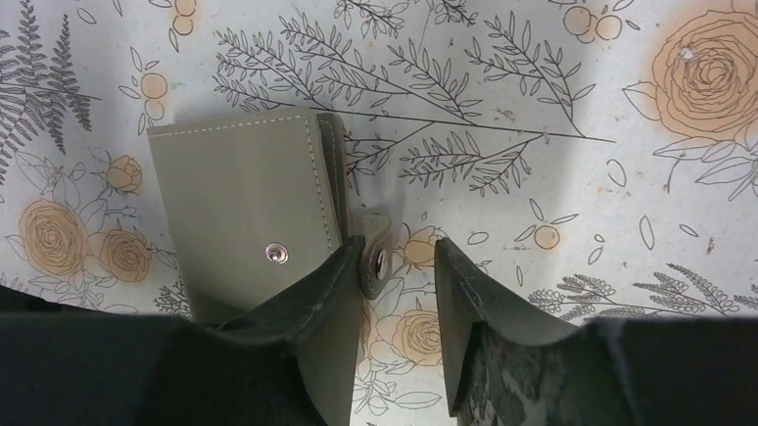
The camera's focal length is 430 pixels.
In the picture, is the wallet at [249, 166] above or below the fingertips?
above
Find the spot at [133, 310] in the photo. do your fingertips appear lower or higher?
higher
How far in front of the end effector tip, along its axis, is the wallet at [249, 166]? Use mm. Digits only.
22
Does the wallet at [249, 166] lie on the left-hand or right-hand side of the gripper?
left
